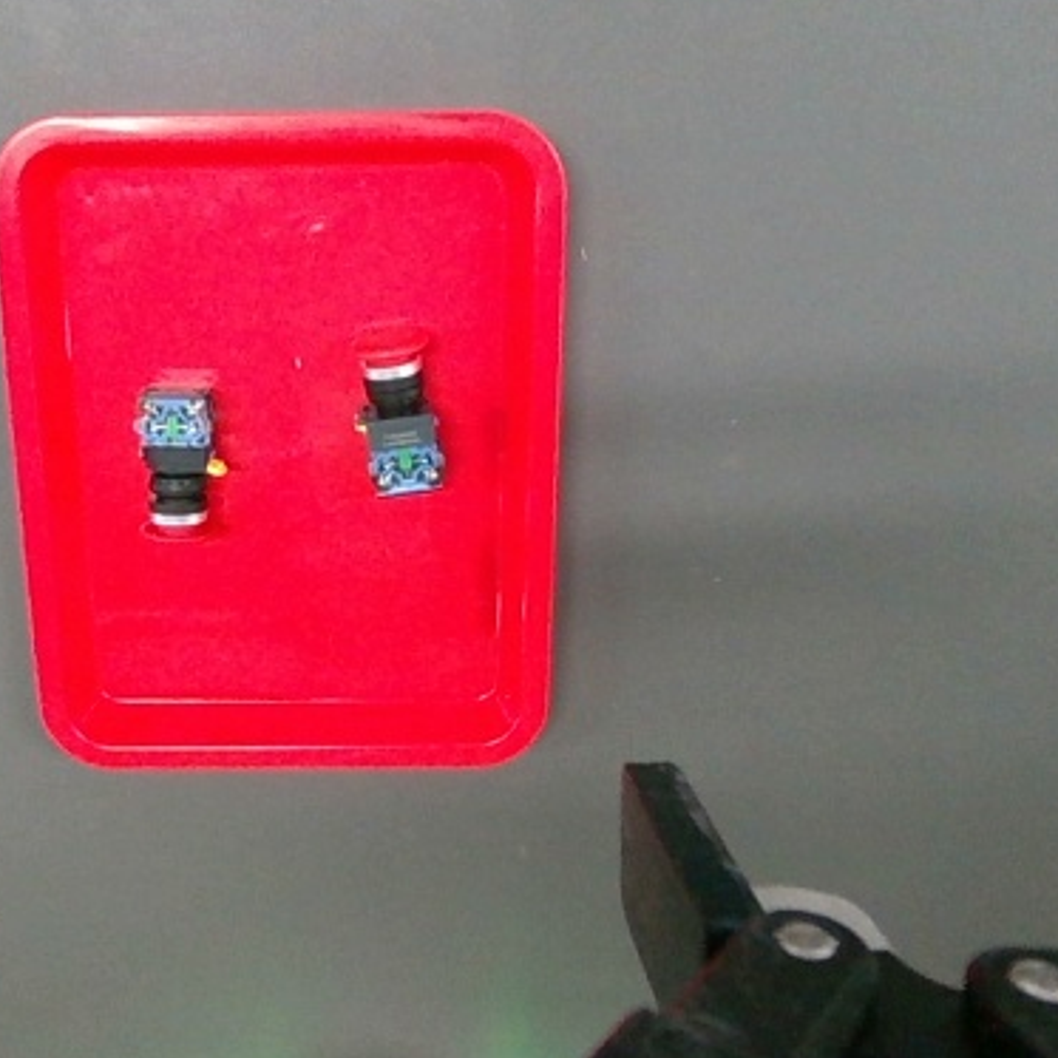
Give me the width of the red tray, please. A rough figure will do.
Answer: 0.27 m
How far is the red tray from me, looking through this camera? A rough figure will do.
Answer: The red tray sits about 0.59 m away.
